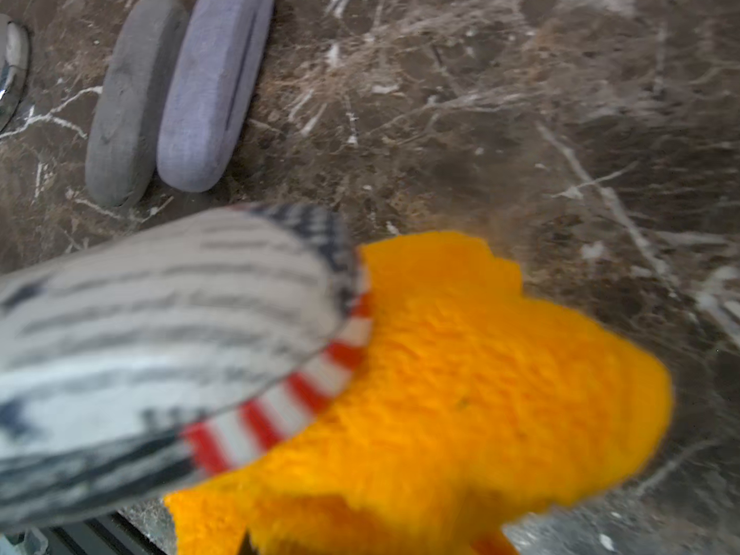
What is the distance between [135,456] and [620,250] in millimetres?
191

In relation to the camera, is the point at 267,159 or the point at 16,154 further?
the point at 16,154

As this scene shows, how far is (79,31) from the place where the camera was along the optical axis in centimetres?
34.8

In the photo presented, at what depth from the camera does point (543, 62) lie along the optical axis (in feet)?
0.623

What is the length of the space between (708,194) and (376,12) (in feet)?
0.618

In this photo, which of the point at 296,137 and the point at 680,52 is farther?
the point at 296,137

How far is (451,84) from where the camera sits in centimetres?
20.4

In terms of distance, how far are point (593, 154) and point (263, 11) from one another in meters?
0.215

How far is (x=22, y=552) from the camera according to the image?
28.6cm

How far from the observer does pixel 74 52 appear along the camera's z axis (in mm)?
348

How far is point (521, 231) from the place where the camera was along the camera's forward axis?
0.605 feet

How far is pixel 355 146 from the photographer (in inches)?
8.62

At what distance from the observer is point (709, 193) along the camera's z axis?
0.541 ft

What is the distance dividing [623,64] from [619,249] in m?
0.079

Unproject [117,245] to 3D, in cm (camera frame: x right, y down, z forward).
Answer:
(-3.9, -0.5, 5.0)

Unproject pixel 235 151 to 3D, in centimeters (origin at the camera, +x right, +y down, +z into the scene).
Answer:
(-10.0, -8.7, 25.1)

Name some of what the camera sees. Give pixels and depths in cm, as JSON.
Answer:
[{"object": "grey case", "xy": [126, 105], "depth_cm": 25.0}, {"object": "lilac case", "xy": [213, 76], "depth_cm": 21.6}]
